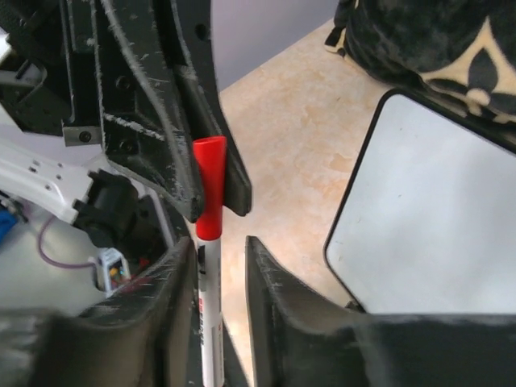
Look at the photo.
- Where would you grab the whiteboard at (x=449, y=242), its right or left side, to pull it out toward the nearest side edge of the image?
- right
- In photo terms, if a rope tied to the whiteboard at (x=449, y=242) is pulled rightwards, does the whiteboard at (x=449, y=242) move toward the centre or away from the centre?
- away from the centre
